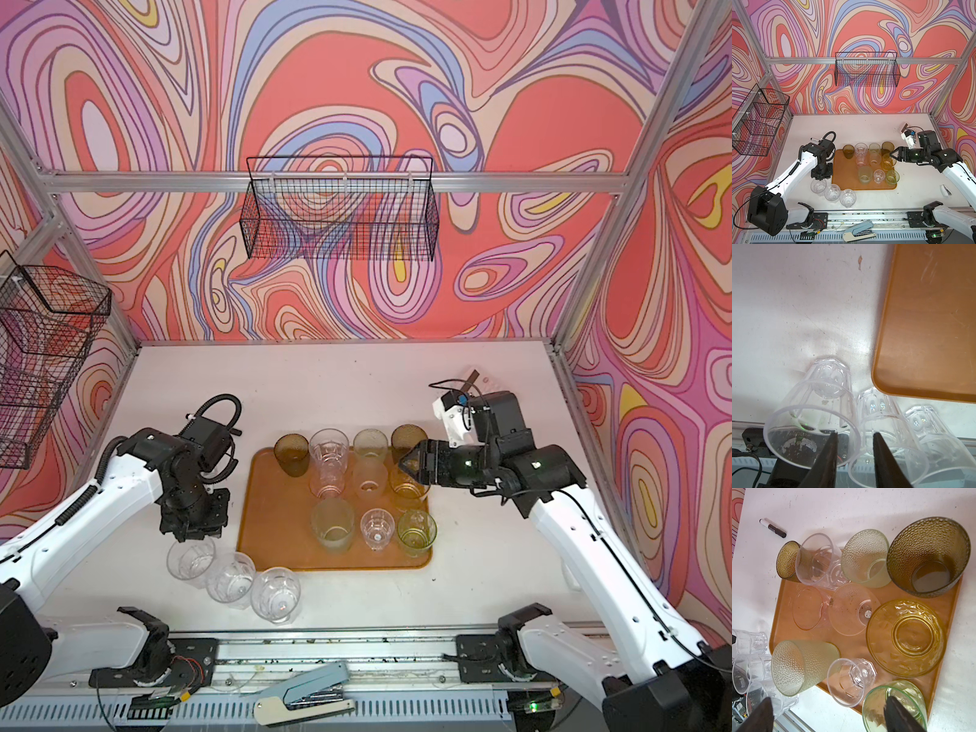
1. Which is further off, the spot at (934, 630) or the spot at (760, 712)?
spot at (934, 630)
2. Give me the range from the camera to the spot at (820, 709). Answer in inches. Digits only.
13.6
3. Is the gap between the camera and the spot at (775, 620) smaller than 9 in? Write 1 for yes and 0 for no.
0
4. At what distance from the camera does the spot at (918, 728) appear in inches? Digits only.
2.9
